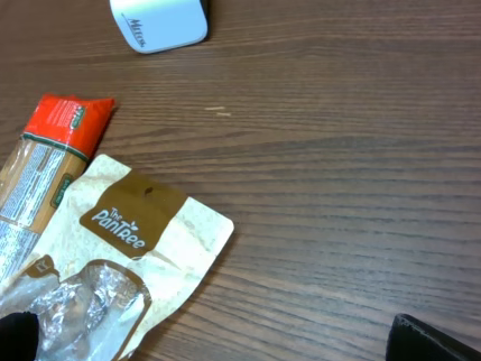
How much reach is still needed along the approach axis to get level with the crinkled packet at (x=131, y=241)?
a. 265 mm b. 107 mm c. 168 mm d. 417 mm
c.
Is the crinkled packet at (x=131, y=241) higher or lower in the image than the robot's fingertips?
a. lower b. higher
b.
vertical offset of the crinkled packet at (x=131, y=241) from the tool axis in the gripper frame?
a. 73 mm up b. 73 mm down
b.
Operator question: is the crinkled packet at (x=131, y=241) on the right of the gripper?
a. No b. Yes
a.
